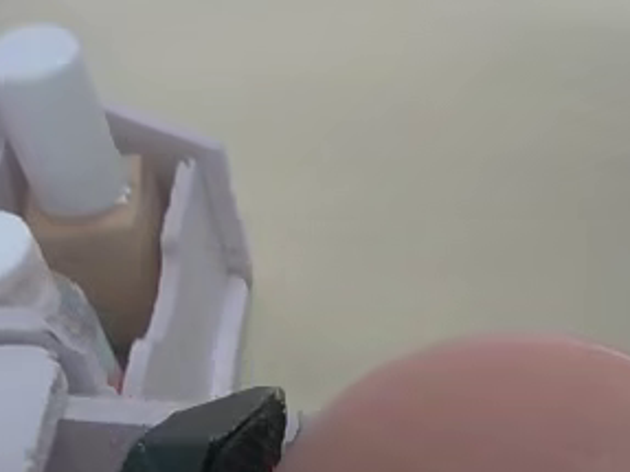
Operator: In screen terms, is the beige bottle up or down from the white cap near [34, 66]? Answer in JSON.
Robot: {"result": "down"}
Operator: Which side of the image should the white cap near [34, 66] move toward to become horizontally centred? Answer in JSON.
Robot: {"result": "right"}
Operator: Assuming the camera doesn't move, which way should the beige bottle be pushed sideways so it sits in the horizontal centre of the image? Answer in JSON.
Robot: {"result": "right"}
